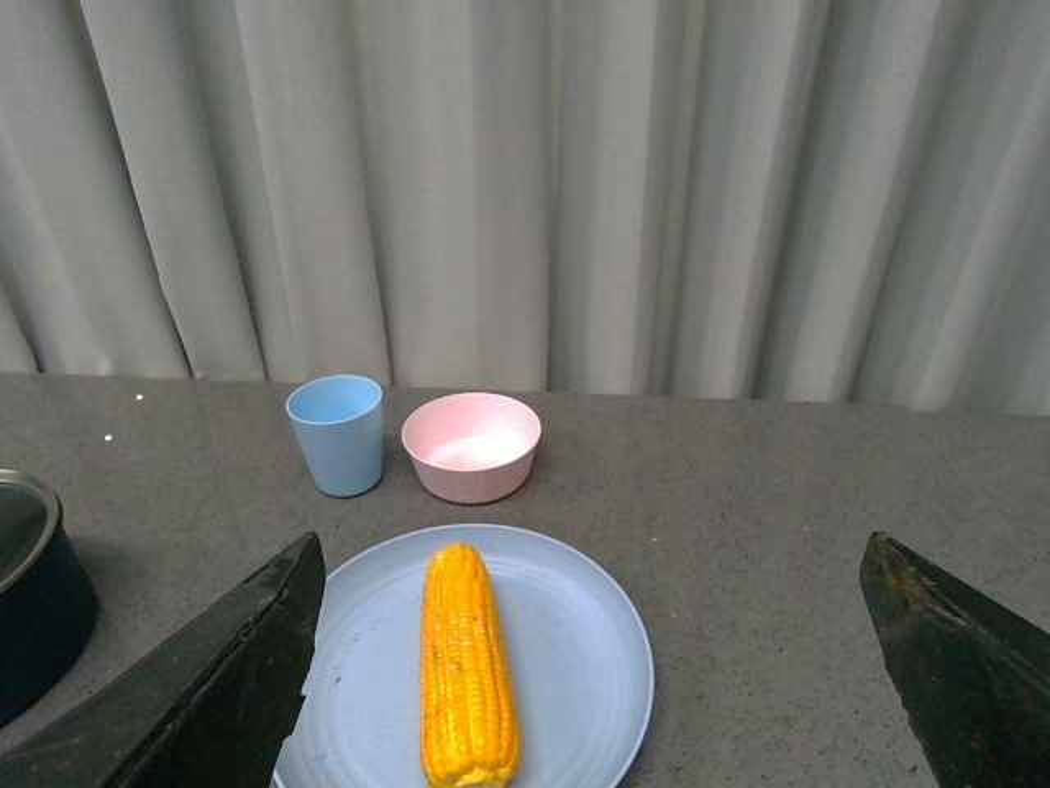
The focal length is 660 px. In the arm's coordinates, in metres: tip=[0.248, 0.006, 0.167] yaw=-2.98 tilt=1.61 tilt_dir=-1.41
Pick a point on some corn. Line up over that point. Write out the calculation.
Corn: at (465, 662)
Spot straight below the gripper: below the image
Offset right in the image ≈ -0.046 m
Offset up in the image ≈ 0.169 m
Image right, in the arm's axes = (cos(yaw), sin(yaw)) = (cos(-2.98), sin(-2.98)) = (-0.987, -0.161)
Image up, in the arm's axes = (-sin(yaw), cos(yaw)) = (0.161, -0.987)
Move = offset right · image right + offset up · image up = -0.046 · (-0.987, -0.161) + 0.169 · (0.161, -0.987) = (0.073, -0.159) m
Target = tip + move = (0.248, 0.006) + (0.073, -0.159) = (0.321, -0.153) m
Length of the move = √(0.073² + (-0.159)²) = 0.175 m
Lined up before moving (within 0.02 m)? 0.175 ≥ 0.02, so no
